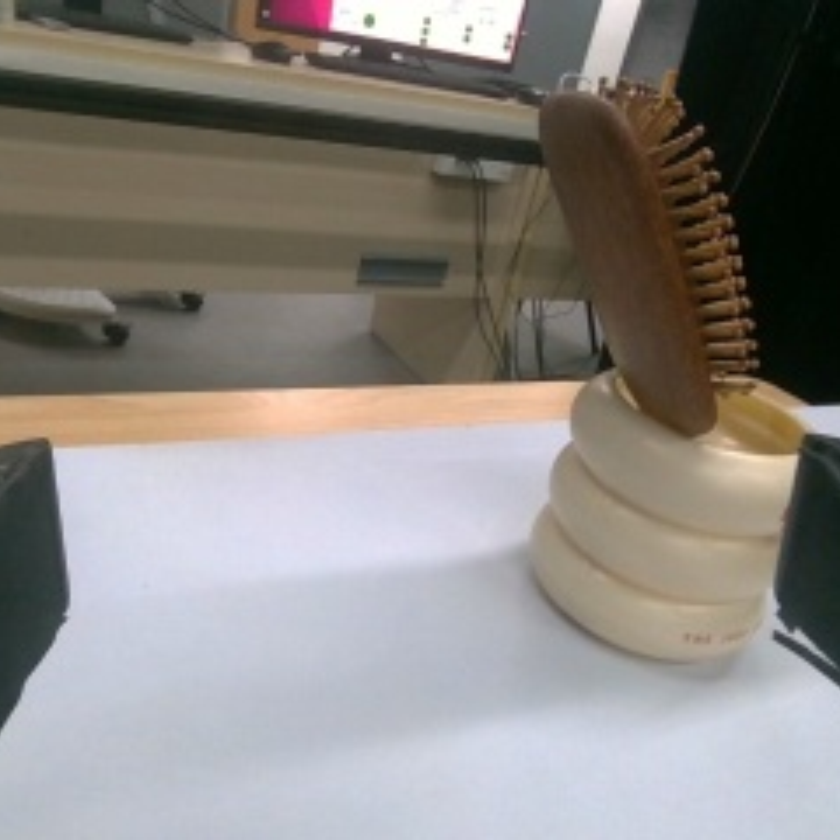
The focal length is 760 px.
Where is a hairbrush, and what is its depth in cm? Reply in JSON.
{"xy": [645, 208], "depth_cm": 22.7}
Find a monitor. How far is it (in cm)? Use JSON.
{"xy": [481, 36], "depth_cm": 174.0}
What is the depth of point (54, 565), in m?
0.09
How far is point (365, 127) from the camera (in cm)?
111.2
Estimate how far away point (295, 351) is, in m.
2.07
